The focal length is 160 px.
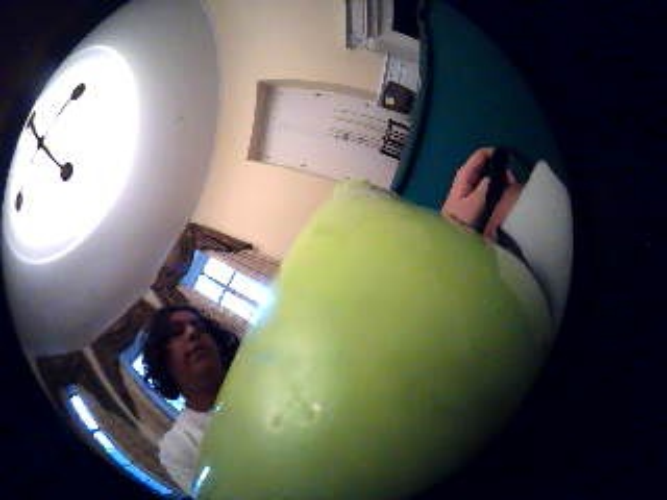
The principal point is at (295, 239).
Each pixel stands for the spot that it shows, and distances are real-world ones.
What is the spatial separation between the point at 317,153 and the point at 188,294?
3715 millimetres

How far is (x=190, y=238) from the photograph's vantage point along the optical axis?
2821 millimetres

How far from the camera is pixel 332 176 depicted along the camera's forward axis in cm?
301.6

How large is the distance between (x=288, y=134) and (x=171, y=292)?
13.141 feet

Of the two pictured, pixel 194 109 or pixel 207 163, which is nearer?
pixel 194 109

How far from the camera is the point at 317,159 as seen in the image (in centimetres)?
303.1

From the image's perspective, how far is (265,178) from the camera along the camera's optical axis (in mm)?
3016

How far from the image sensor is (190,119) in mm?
2439

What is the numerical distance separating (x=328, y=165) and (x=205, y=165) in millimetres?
2796

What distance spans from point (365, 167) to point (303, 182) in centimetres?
127.4

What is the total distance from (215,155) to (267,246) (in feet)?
8.472

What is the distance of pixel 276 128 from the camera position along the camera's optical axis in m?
3.075

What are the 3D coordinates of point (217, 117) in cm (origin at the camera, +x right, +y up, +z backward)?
(-188.0, 293.8, -303.3)

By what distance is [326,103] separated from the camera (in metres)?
2.678

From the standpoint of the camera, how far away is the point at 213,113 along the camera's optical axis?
2.854m

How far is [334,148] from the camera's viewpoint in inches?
114.48

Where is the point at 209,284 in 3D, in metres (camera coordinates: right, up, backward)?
(-1.751, -0.922, -2.960)

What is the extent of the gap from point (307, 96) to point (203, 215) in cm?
348.0

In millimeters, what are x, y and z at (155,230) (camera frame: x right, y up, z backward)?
(-2748, 175, -2501)
